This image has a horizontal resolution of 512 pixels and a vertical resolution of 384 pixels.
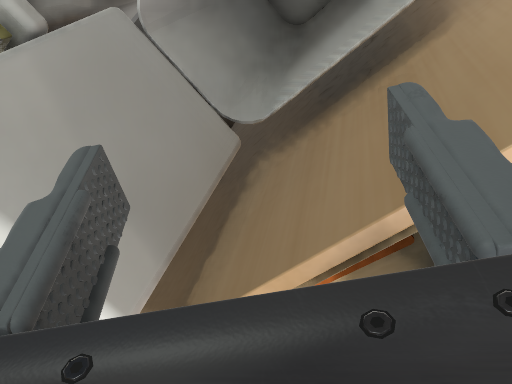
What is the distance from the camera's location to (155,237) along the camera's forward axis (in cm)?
38.2

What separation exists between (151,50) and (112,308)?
31.2 centimetres

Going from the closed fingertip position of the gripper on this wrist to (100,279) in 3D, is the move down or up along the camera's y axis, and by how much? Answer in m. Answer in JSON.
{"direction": "down", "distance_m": 0.039}

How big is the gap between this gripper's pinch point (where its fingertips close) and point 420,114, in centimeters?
5.7

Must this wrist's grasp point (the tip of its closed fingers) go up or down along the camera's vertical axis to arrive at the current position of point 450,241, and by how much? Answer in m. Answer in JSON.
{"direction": "down", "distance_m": 0.026}

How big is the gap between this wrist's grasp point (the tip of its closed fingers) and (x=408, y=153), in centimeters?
5.3

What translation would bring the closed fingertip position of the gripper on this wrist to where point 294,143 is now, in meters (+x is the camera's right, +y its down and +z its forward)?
(0.050, -0.046, 0.398)

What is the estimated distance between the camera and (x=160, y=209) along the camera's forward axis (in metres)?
0.402

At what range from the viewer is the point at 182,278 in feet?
1.527

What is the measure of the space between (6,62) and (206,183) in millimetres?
208

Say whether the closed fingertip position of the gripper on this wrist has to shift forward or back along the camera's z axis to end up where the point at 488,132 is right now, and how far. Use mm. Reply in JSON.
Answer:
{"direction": "forward", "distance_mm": 109}

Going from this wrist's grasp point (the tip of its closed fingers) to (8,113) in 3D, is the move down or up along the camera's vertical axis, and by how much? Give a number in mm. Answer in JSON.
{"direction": "up", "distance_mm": 45}

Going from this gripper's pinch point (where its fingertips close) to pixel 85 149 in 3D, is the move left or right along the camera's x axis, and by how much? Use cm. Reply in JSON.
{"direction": "left", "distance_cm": 5.4}

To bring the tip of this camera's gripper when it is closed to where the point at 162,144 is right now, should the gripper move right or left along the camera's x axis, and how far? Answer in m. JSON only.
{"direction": "left", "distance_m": 0.092}

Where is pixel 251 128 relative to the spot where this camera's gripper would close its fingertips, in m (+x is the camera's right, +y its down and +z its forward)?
(-0.006, -0.108, 0.702)

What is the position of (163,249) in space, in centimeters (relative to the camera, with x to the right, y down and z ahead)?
(-8.0, 5.0, 38.2)

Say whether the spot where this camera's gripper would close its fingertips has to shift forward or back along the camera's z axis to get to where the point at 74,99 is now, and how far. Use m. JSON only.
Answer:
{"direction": "forward", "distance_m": 0.237}

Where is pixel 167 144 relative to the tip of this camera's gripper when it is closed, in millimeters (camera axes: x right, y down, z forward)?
(-88, -34, 299)

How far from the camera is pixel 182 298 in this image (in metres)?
0.420

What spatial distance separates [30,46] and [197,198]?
200 millimetres
